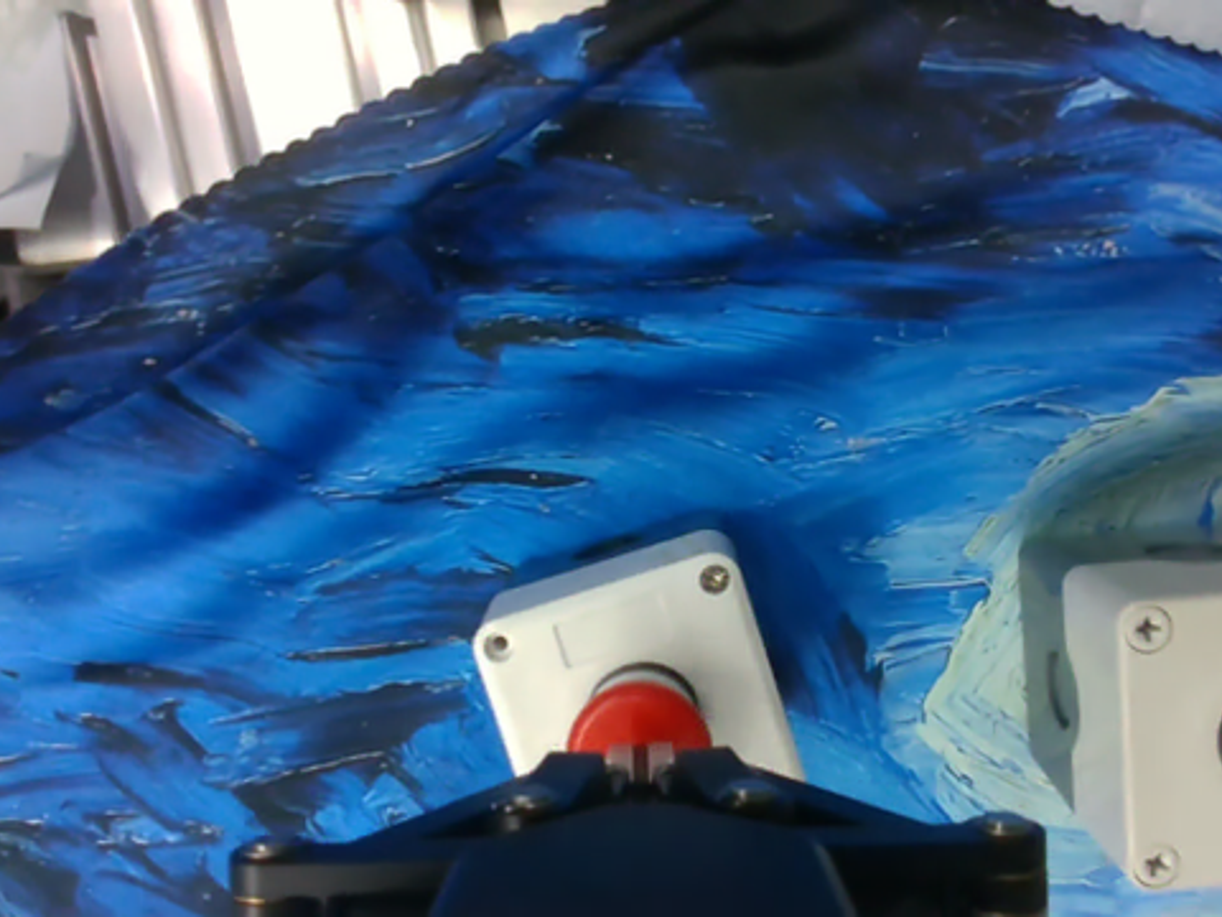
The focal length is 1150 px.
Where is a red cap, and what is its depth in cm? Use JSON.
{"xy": [637, 714], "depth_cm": 26.7}
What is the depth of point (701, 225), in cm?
34.6
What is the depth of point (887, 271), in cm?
34.6
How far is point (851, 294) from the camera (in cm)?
34.7
